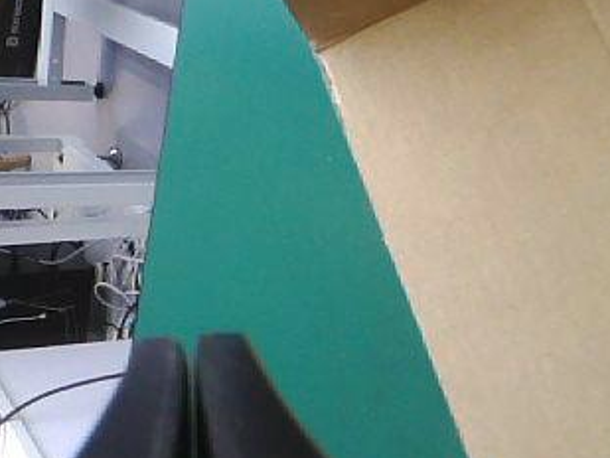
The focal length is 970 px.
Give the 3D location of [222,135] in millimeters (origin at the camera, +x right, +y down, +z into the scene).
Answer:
(-42, -48, 501)

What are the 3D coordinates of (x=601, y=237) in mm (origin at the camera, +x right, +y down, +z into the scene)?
(83, 2, 292)

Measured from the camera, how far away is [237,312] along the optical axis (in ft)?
1.600

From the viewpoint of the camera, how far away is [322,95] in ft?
1.389

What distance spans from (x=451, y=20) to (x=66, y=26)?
259.7 centimetres

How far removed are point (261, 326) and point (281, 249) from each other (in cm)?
4.1

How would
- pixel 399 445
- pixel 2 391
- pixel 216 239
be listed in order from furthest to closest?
pixel 2 391 > pixel 216 239 > pixel 399 445

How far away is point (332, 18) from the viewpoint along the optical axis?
1.059ft

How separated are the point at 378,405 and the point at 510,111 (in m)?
0.132

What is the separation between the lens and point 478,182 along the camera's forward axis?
32.3cm

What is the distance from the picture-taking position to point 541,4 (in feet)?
1.005

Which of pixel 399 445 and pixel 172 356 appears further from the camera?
pixel 399 445

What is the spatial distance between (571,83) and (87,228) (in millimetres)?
1705

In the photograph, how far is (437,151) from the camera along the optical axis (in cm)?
33.2

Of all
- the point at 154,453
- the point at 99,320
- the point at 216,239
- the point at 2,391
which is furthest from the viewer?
the point at 99,320

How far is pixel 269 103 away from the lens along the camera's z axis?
1.512ft

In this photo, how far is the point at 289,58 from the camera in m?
0.445

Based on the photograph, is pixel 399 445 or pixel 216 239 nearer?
pixel 399 445

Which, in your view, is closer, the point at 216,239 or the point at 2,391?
the point at 216,239

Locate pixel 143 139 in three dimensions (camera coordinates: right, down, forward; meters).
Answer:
(-0.397, -0.220, 2.369)

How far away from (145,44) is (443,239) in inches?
78.21

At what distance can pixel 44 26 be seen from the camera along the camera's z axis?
269.5 centimetres

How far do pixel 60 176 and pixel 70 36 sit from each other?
1148 millimetres
